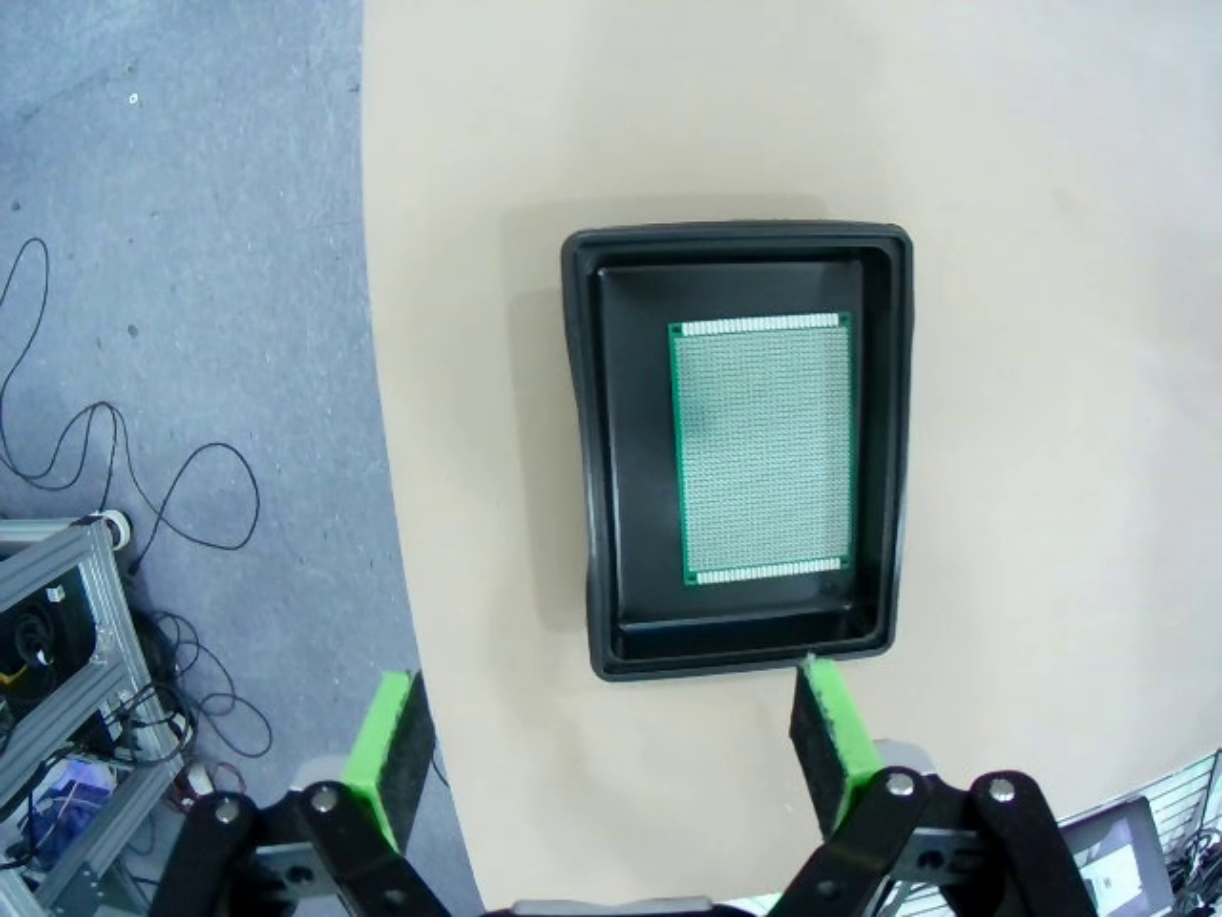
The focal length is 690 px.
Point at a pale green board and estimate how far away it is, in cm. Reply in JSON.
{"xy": [764, 446], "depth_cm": 29.5}
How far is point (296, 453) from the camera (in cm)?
117.2
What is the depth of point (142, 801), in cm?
108.5
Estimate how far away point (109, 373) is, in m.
1.115
